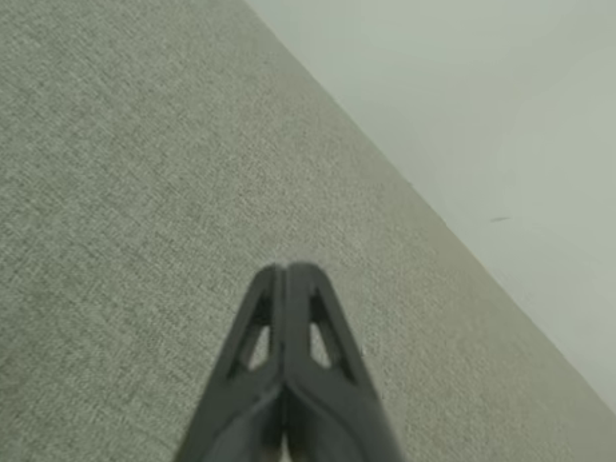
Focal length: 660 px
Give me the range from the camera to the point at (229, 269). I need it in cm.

22.7 cm

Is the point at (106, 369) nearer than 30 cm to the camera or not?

Yes

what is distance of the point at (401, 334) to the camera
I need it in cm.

29.8 cm

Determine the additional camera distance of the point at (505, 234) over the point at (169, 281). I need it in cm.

47.6 cm

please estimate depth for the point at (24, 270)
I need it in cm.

16.7 cm

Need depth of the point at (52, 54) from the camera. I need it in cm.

21.9 cm

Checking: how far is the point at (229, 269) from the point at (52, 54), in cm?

9.5 cm

